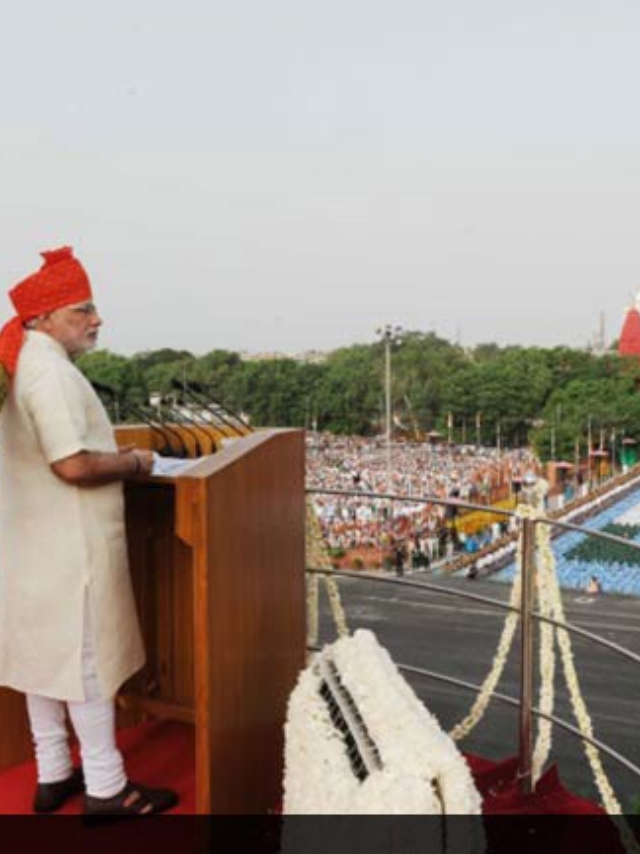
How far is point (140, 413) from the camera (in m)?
3.21
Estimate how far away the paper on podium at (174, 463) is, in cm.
259.4
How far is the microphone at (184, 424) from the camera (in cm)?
335.4
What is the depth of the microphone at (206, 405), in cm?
324.1
